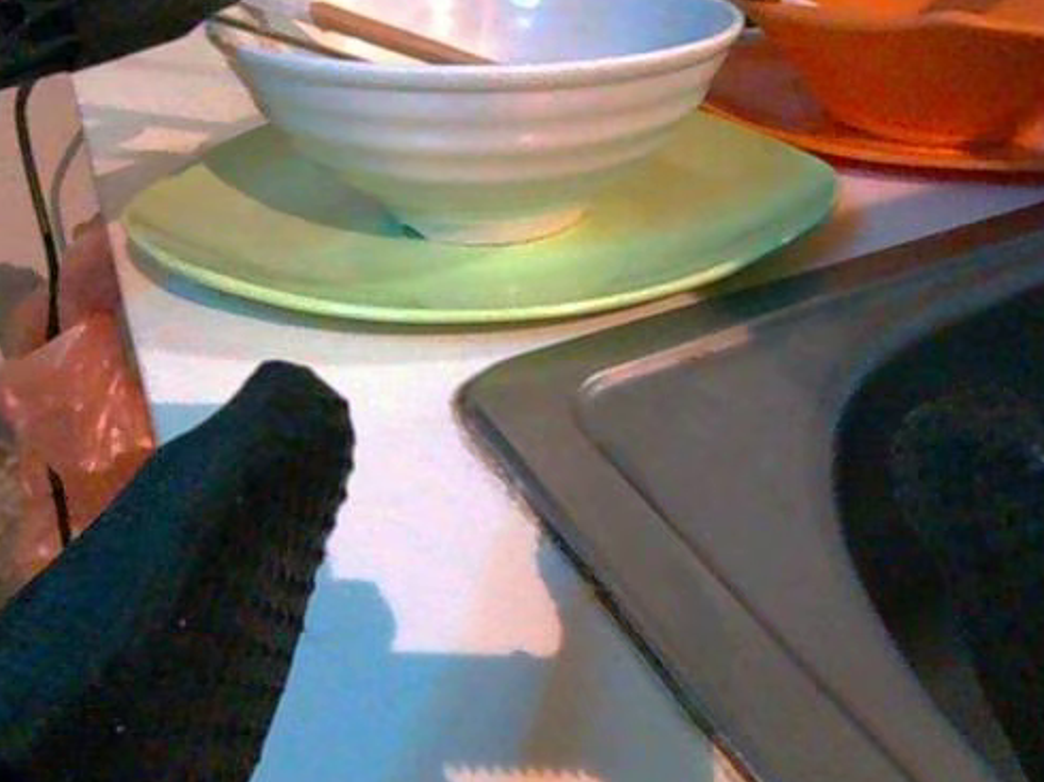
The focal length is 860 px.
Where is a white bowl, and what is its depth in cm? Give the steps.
Pixel: (476, 152)
Opposite edges: (258, 106), (695, 106)
Span in the image = 695 - 258 = 437 px
Actual span ≈ 12.0 cm
Depth = focal length × actual span / span in the image = 860 × 12.0 / 437 = 23.6 cm
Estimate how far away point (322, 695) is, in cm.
13.9
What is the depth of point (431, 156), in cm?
22.3
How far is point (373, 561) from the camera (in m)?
0.16
